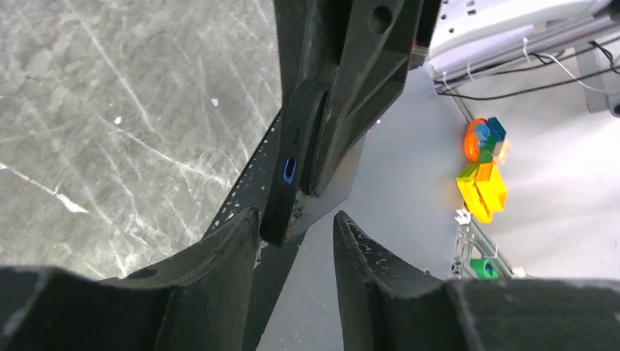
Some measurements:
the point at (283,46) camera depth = 13.5 centimeters.
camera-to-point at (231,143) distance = 38.4 centimeters.
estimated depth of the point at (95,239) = 28.1 centimeters.
